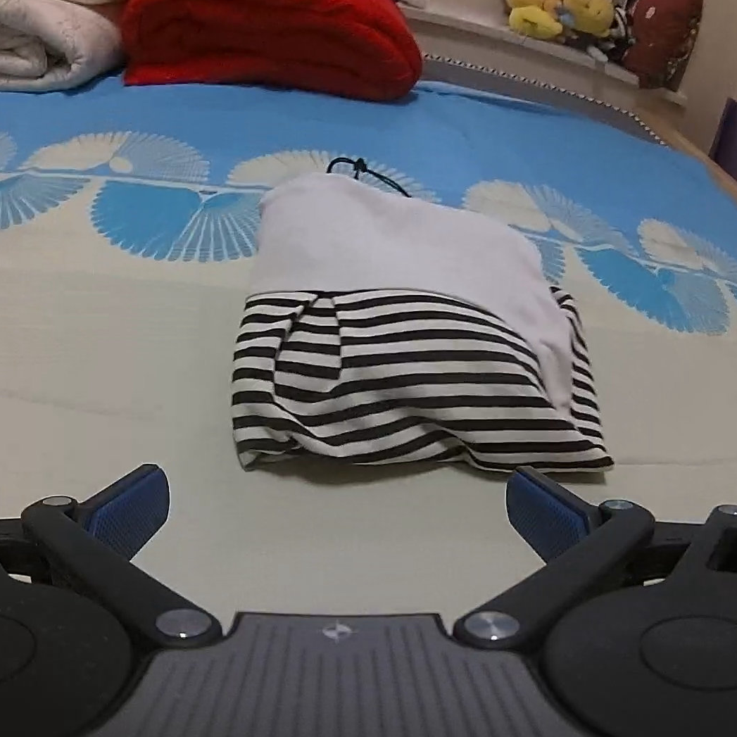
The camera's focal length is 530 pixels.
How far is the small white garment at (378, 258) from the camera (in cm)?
44.5
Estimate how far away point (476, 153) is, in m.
0.82
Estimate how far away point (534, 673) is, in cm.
5.0
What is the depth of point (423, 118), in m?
0.91
